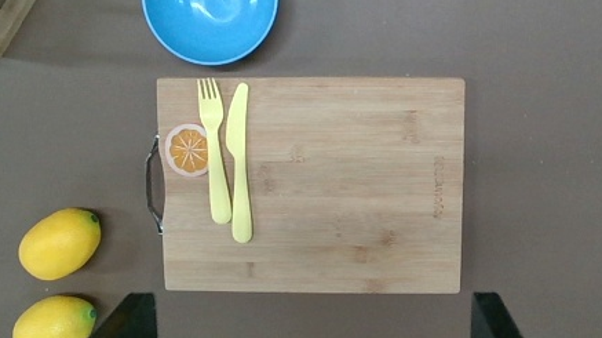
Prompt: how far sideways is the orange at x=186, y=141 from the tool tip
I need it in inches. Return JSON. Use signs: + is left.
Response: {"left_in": 6.5}

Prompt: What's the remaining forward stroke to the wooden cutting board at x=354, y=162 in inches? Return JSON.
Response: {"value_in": 16.0}

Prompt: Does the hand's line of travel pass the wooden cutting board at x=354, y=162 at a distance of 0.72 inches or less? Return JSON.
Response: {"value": false}

